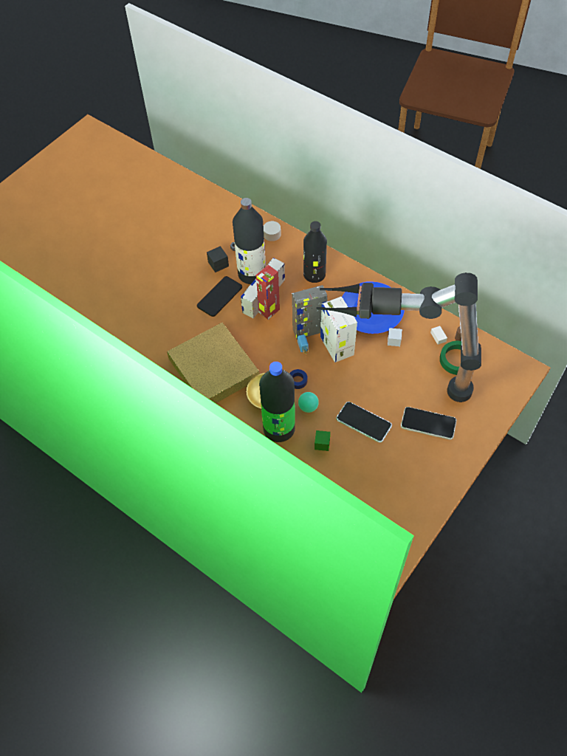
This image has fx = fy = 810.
- the block at (322, 440) z-depth: 2.15 meters
- est. distance the cube at (394, 337) to the block at (322, 440): 0.40 meters
- depth of the cube at (394, 337): 2.32 meters
- point-to-point distance the phone at (219, 296)–the point at (27, 458): 1.25 meters
